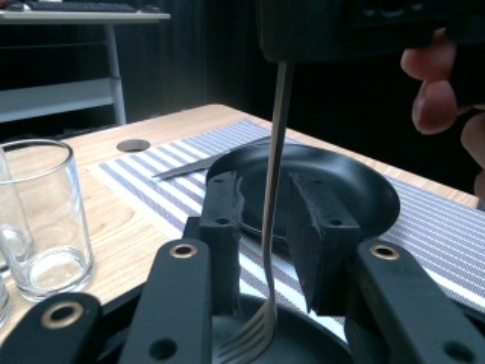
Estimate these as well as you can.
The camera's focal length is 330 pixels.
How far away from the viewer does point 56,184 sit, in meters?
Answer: ~0.206 m
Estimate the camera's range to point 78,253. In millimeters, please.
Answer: ~241 mm
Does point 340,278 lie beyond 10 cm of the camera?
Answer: No
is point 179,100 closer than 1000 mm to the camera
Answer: No
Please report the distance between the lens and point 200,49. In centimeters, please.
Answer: ~251.0 cm
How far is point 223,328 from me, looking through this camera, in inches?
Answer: ~8.1 in
